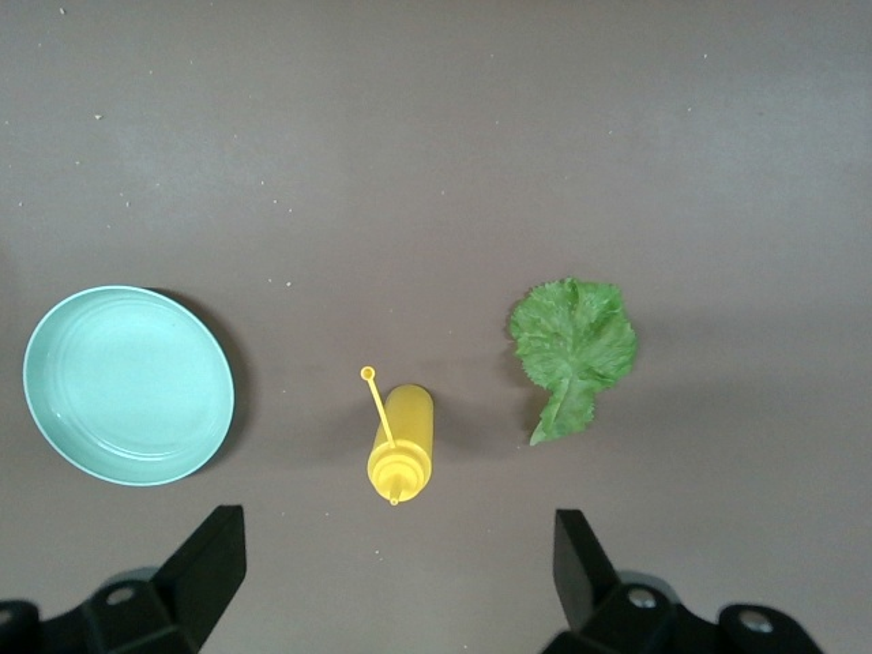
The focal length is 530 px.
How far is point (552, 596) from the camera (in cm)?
56.7
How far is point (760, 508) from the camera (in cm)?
54.6
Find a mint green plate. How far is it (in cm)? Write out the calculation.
Position in the image: (128, 382)
Edges: (52, 309), (205, 463)
Apparent size = √((205 - 52)² + (463 - 309)²) = 217 px
Real size ≈ 20.0 cm
Depth = focal length · real size / apparent size = 530 · 20.0 / 217 = 48.8 cm
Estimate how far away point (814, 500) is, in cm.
54.4
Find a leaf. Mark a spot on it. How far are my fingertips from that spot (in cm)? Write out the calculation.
Where the fingertips would meet: at (404, 521), depth ≈ 16.4 cm
Leaf: at (574, 334), depth ≈ 50.0 cm
Forward = object depth - fingertip depth = 50.0 - 16.4 = 33.6 cm
Right of the fingertips ≈ 13.9 cm
Down from the fingertips ≈ -5.5 cm
Straight-line distance = √(forward² + right² + down²) = √(33.6² + 13.9² + (-5.5)²) = 36.8 cm
